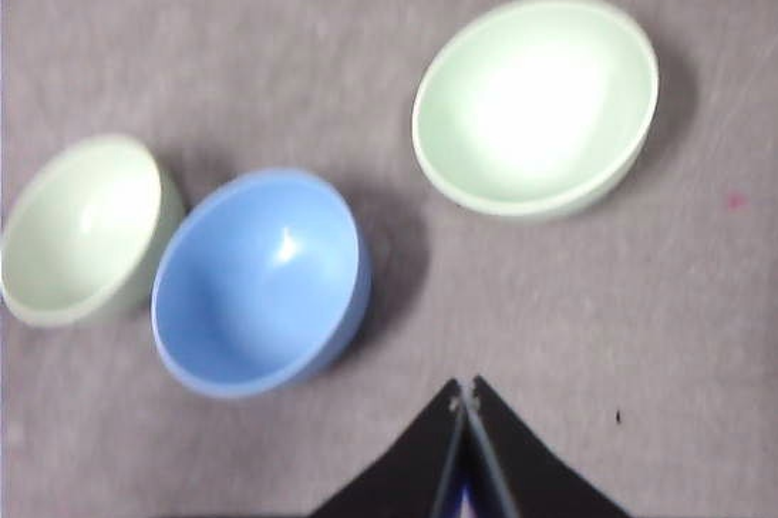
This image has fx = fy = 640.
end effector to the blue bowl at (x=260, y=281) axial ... 28.4 cm.
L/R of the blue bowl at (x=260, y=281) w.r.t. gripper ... Left.
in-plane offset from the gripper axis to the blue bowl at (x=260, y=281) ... Left by 13.7 cm, then down by 9.0 cm.
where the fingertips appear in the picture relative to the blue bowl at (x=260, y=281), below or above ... Below.
